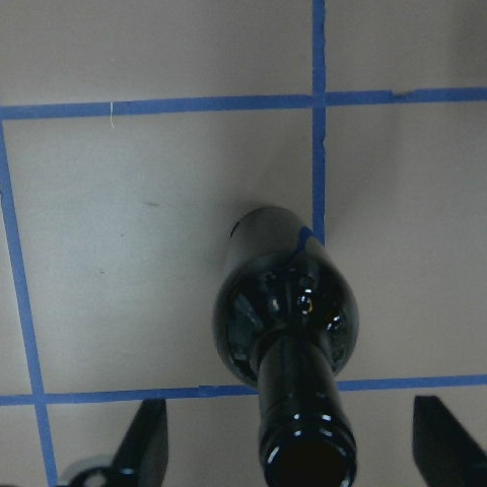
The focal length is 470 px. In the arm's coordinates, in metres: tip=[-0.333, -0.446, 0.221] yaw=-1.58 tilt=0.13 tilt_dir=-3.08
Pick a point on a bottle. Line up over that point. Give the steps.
Bottle: pixel (285, 319)
Where the gripper would land: (287, 413)
Gap right in the picture ≈ 0.003 m
Gap up in the picture ≈ 0.015 m
Picture right, in the arm's axes = (cos(yaw), sin(yaw)) = (cos(-1.58), sin(-1.58)) = (-0.009, -1.000)
Picture up, in the arm's axes = (-sin(yaw), cos(yaw)) = (1.000, -0.009)
Move = gap right · picture right + gap up · picture up = 0.003 · (-0.009, -1.000) + 0.015 · (1.000, -0.009) = (0.015, -0.003) m
New position = tip + move = (-0.333, -0.446) + (0.015, -0.003) = (-0.318, -0.449) m
Length of the move = √(0.015² + (-0.003)²) = 0.015 m
Already lined up (within 0.02 m)? 0.015 < 0.02, so yes
